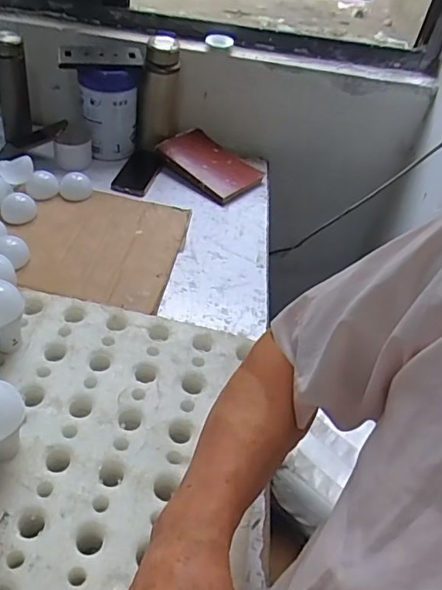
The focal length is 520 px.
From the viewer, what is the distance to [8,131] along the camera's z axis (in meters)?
1.115

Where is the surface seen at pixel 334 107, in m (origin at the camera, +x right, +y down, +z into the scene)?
(0.248, -0.419, 1.180)

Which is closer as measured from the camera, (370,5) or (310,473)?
(310,473)

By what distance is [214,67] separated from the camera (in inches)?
43.57

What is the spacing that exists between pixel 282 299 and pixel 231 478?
1.192m

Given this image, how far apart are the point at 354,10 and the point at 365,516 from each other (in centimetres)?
161.2

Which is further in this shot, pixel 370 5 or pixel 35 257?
pixel 370 5

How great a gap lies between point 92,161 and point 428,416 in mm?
986

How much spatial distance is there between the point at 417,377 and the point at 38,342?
20.01 inches

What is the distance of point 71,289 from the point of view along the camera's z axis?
2.725 feet

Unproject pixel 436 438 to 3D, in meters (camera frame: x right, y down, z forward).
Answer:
(0.106, 0.071, 0.267)

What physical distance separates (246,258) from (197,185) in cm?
22.4

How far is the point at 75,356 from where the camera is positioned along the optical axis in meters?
0.655

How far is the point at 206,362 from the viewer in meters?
0.679

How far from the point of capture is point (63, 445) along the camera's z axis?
567 millimetres

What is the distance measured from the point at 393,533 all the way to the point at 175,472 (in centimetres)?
33.2

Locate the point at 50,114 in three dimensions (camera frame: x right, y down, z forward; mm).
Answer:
(-401, -423, 1178)

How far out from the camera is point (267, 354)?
17.32 inches

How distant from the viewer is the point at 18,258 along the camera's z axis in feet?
2.810

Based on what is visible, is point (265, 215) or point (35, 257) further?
point (265, 215)

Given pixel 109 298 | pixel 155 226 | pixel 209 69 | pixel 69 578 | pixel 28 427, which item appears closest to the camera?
pixel 69 578

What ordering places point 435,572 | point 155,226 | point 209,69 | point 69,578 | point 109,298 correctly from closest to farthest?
1. point 435,572
2. point 69,578
3. point 109,298
4. point 155,226
5. point 209,69

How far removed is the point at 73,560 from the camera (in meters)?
0.481
